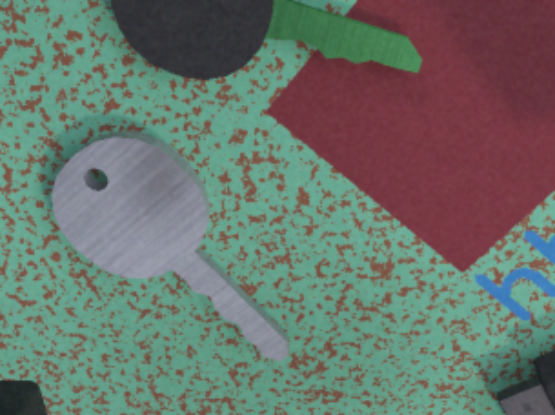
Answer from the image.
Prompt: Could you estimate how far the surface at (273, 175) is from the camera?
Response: 11.5 cm.

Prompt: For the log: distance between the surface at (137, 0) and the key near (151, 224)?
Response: 3.6 cm.

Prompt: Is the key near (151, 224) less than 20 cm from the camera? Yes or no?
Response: Yes.

